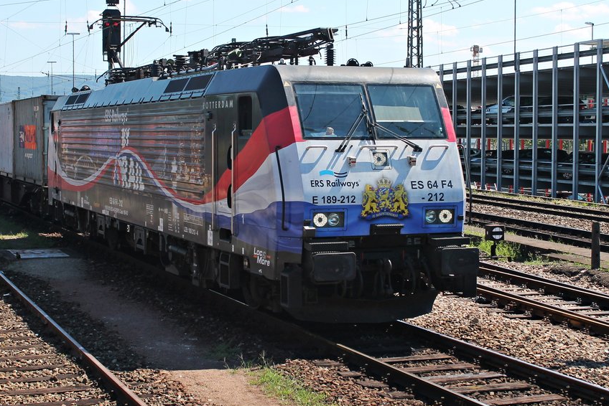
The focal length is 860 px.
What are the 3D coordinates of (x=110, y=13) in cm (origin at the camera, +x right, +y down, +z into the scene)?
(-552, -538, 2452)

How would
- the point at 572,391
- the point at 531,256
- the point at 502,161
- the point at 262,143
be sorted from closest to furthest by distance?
the point at 572,391
the point at 262,143
the point at 531,256
the point at 502,161

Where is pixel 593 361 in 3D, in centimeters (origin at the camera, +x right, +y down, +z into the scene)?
(313, 171, 934)

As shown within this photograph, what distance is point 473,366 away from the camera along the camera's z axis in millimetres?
9084

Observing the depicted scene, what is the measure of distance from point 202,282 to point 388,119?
3.79m

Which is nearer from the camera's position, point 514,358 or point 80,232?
point 514,358

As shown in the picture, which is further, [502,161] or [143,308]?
[502,161]

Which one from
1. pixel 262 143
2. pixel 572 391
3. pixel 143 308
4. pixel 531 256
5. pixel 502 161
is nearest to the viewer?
pixel 572 391

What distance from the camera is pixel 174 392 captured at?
8554mm

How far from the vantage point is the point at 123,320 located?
1210 cm

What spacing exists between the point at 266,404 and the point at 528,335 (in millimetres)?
3791

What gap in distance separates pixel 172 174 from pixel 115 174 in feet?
10.4

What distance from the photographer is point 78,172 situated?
18144mm

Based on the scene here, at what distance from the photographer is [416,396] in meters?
8.19

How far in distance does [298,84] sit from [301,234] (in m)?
1.80

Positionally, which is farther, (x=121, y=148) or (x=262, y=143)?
(x=121, y=148)

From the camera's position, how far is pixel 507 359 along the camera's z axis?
8.89 m

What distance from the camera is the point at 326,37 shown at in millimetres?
12027

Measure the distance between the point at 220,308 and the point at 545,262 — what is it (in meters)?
7.21

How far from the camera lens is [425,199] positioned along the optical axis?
1042cm

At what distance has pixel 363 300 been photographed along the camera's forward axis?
10225 mm

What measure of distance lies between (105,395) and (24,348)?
8.13ft

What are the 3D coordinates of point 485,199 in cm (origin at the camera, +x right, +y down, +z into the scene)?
(642, -12, 3066)
